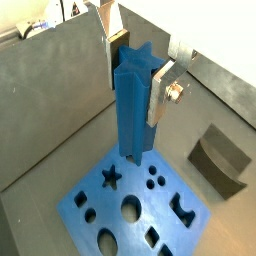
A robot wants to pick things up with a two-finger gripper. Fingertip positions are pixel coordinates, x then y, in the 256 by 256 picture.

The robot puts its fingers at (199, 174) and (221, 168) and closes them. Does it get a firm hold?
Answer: Yes

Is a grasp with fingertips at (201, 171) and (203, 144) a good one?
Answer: Yes

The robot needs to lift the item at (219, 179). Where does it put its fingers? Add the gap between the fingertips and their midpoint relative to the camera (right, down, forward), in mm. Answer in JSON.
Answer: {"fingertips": [[228, 172], [232, 199]], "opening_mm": 52, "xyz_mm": [248, 100, 365]}

